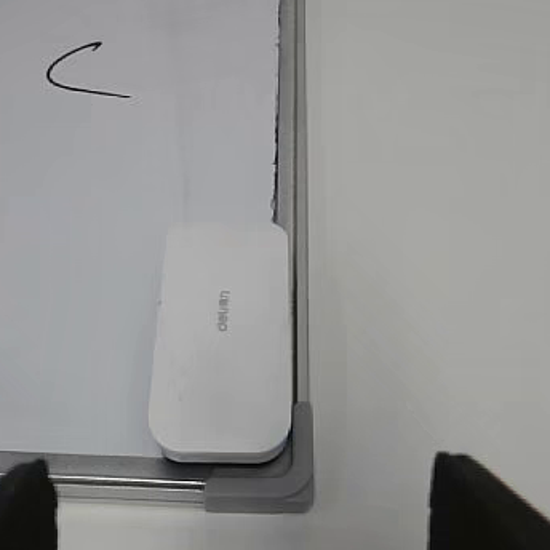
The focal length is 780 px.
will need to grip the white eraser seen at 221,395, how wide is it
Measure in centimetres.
6.0 centimetres
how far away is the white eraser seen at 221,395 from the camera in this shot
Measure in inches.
13.0 inches
